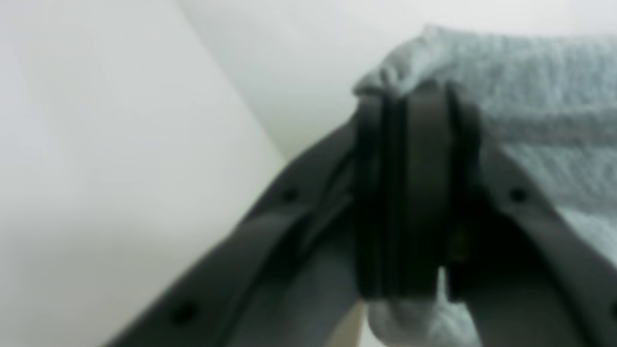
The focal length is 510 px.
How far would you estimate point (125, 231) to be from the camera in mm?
524

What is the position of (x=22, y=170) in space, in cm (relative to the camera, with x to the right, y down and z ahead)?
(-21.8, -0.4, 45.1)

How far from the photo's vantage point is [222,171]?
2.162 feet

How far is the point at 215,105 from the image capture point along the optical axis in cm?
67.3

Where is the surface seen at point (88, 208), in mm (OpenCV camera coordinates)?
(-187, 30, 496)

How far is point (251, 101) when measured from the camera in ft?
2.45

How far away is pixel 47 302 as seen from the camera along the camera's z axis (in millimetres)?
449

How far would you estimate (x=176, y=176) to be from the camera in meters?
0.59

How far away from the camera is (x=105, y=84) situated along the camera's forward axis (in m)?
0.54

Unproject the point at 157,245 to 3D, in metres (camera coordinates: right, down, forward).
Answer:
(-0.144, 0.071, 0.553)

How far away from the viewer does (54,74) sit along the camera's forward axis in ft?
1.61

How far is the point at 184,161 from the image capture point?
1.987 feet

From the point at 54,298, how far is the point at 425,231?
0.43m

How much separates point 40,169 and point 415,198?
0.44 metres

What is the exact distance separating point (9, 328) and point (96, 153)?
16.1cm

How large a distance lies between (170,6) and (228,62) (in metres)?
0.10
